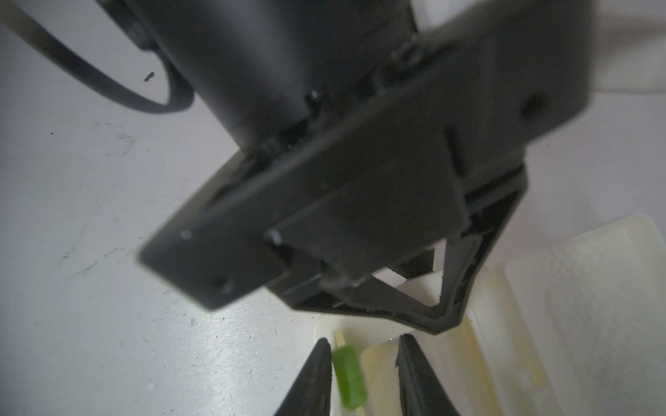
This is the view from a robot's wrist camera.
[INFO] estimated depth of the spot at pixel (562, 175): 23 centimeters
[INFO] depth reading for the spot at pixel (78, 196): 20 centimeters
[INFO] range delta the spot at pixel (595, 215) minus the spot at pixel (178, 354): 5 centimeters
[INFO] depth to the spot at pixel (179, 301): 18 centimeters
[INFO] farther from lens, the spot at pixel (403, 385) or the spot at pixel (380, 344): the spot at pixel (380, 344)
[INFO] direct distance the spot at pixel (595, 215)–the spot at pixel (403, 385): 27 centimeters
